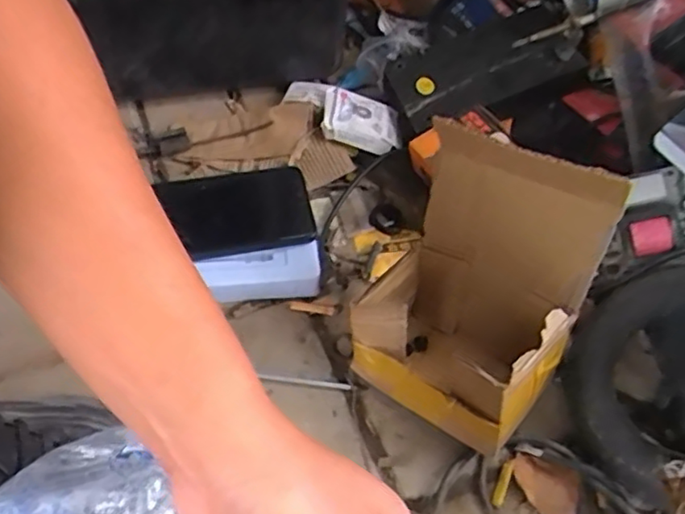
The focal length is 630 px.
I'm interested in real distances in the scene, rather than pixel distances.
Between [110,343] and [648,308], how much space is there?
0.389 m

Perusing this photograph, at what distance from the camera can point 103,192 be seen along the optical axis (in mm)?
247

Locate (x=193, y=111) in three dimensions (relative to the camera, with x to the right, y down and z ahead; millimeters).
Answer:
(-155, -151, 653)

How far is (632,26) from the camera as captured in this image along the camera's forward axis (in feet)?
2.234

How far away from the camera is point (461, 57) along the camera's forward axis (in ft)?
2.261

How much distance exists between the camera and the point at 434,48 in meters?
0.720

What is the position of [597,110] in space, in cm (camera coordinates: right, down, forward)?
(25.5, -14.6, 63.1)

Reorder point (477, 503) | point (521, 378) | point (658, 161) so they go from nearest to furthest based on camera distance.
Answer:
point (521, 378) < point (477, 503) < point (658, 161)

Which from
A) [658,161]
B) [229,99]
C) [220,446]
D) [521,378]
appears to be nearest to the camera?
[220,446]

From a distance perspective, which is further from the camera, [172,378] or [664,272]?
[664,272]

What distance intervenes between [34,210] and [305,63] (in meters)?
0.462

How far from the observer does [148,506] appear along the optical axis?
13.91 inches

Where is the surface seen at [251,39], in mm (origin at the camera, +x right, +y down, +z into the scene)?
(-91, -216, 627)

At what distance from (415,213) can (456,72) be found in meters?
0.195

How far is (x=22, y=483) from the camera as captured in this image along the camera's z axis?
1.089 feet

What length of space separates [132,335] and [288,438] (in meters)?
0.073

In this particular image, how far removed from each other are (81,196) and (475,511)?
0.358 metres

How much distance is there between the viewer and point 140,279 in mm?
248

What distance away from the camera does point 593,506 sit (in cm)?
46.5

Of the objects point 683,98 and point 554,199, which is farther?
point 683,98

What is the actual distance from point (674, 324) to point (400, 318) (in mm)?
203

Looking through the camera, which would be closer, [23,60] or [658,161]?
[23,60]

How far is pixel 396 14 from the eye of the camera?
0.752 m
